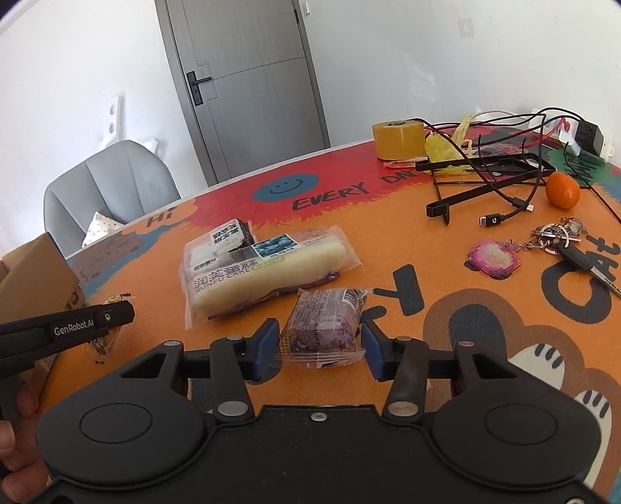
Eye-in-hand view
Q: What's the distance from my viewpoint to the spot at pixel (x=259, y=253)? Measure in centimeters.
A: The depth is 20 cm.
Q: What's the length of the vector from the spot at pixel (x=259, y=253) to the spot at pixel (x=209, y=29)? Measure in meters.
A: approx 1.81 m
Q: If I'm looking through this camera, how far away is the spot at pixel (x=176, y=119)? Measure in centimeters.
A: 147 cm from the camera.
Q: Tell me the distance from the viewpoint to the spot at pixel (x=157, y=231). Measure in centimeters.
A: Roughly 37 cm from the viewpoint.
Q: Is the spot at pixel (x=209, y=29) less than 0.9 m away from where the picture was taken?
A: No
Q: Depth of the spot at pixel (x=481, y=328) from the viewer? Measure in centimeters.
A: Close to 15 cm.
